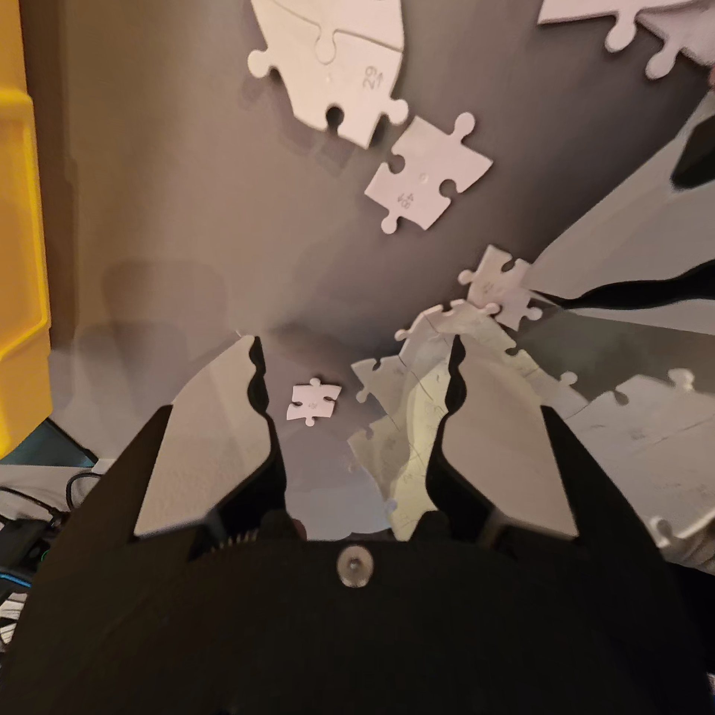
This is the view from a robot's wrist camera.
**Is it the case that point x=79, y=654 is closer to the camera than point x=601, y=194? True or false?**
True.

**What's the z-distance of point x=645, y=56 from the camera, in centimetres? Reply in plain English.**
The depth is 8.1 centimetres.

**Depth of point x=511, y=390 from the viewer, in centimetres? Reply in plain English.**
Close to 9.2 centimetres.

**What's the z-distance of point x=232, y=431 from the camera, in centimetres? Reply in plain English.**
Close to 7.8 centimetres.

